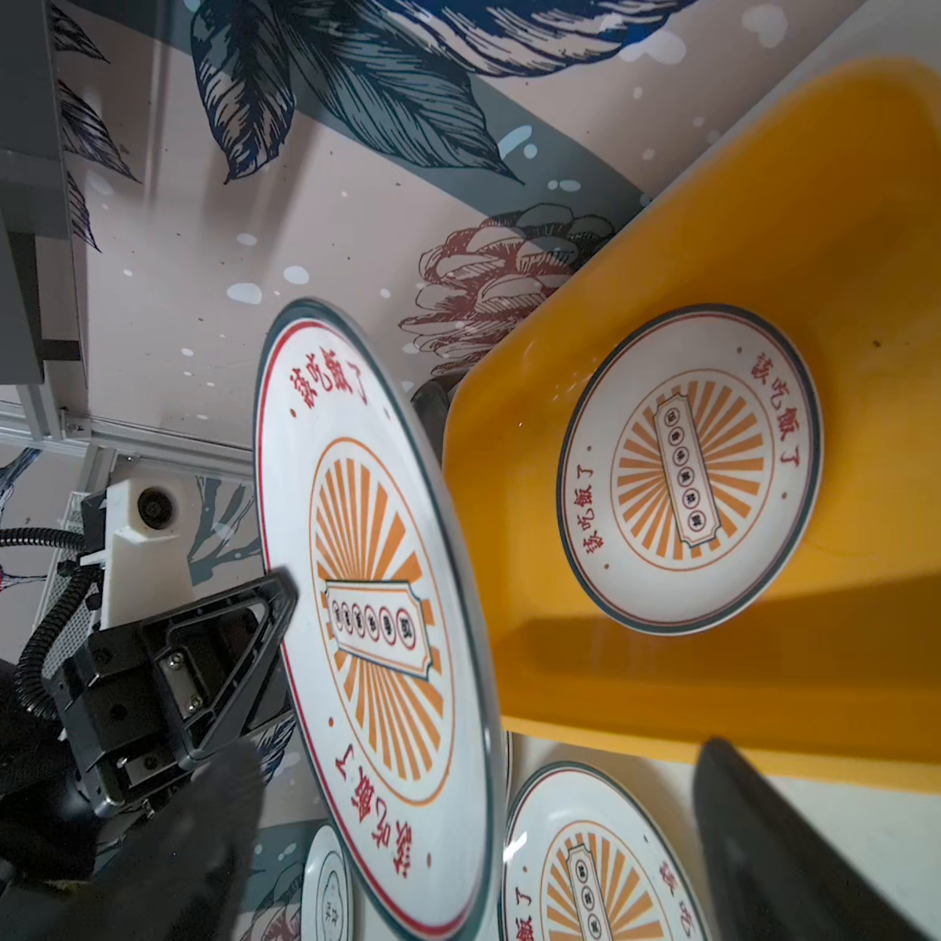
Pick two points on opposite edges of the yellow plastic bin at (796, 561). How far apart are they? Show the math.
Physical size ≈ 25.0 cm
Opposite edges: (663, 197), (878, 784)
Apparent size = √((878 - 663)² + (784 - 197)²) = 625 px
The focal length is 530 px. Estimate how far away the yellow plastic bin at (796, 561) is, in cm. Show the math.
Depth = focal length · physical size / apparent size = 530 · 25.0 / 625 = 21.2 cm
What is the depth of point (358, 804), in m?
0.193
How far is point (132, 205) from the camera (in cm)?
42.6
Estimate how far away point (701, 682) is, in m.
0.283
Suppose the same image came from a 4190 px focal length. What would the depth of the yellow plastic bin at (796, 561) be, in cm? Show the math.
Depth = focal length · physical size / apparent size = 4190 · 25.0 / 625 = 167.6 cm
